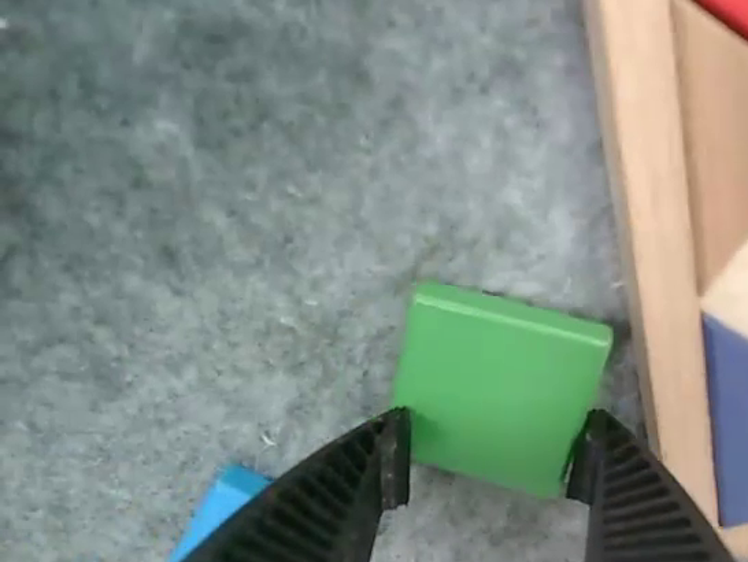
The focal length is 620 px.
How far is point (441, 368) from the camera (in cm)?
12.4
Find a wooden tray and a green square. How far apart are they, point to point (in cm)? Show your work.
Wooden tray: pixel (633, 206), depth ≈ 11.1 cm
Green square: pixel (499, 377), depth ≈ 12.4 cm
Difference across the image ≈ 3.9 cm
Depth difference = 12.4 − 11.1 = 1.3 cm
Straight-line distance = √(difference across the image² + depth difference²) = √(3.9² + 1.3²) = 4.1 cm
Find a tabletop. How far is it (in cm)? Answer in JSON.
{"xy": [206, 206], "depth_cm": 11.2}
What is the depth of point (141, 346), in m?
0.120
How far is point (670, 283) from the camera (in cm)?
11.6
